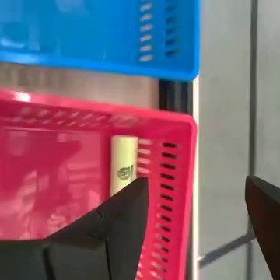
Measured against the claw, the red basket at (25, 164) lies left.
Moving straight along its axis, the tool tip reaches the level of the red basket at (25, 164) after 3.7 cm.
